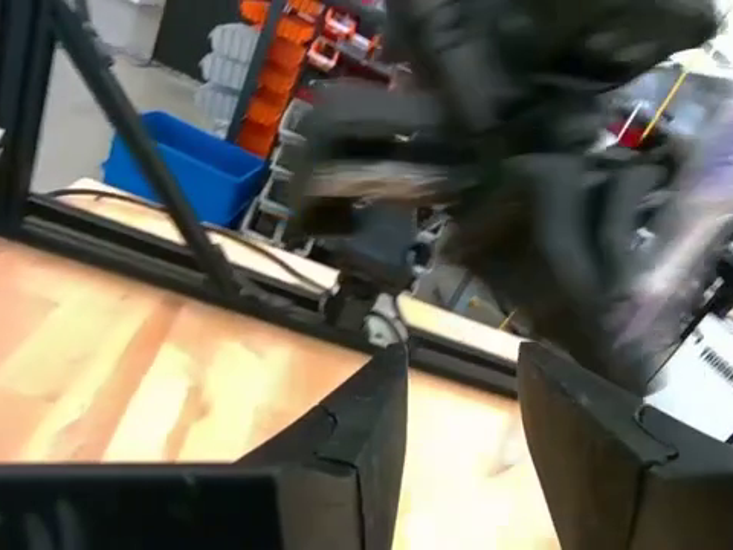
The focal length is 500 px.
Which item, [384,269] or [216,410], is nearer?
[216,410]

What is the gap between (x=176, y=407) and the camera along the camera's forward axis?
417 millimetres

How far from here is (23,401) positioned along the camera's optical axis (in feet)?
1.208

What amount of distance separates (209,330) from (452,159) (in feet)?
1.339

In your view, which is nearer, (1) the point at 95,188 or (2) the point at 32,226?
(2) the point at 32,226

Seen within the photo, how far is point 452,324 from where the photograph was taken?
0.741 meters

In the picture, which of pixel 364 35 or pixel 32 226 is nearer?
pixel 32 226

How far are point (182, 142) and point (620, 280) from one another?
8.126 ft

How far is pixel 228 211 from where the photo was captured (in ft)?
6.815

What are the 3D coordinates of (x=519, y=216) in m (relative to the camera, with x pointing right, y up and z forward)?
(0.051, 0.019, 0.158)

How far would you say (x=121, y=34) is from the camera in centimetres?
416.9

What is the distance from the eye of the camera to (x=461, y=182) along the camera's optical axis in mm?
163

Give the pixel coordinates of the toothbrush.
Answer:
[716, 168]

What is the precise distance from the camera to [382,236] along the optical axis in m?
0.534

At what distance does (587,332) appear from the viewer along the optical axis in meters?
0.148

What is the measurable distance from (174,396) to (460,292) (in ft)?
7.965

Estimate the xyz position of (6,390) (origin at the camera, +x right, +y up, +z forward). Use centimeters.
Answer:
(-25.3, -8.1, 37.0)

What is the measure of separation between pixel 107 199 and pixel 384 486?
2.151 ft
